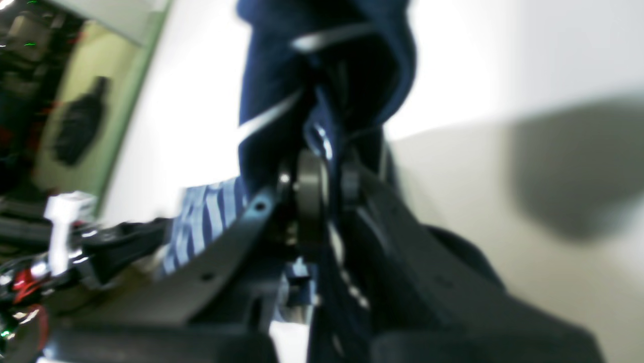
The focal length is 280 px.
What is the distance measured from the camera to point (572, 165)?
16.2cm

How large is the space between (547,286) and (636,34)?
6.10 inches

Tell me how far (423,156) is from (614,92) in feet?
0.367

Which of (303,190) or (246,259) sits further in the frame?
(303,190)

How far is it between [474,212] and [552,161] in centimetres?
5.4

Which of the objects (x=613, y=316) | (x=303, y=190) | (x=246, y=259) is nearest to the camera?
(x=246, y=259)

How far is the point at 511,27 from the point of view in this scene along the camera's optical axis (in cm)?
19.7

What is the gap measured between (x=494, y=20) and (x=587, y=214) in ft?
0.491

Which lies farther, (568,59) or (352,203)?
(568,59)

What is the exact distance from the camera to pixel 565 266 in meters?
0.154

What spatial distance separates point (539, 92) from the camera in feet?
0.588

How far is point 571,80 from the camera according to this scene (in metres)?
0.170

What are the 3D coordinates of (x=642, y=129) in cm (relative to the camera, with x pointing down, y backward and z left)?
(-2.8, -14.7, -17.5)

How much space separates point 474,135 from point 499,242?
0.075 meters

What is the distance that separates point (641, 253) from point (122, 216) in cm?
65.2

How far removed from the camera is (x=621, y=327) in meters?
0.135

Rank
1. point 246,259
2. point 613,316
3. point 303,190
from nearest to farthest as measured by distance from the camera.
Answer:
1. point 246,259
2. point 303,190
3. point 613,316

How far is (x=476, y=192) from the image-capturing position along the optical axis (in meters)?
0.187

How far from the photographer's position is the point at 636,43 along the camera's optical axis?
15.5 centimetres

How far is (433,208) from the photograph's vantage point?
199mm

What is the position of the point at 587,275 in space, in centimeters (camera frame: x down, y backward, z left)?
(5.1, -14.8, -14.4)

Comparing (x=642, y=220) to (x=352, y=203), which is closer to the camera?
(x=352, y=203)

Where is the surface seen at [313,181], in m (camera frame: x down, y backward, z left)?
(0.000, -0.091, 0.003)
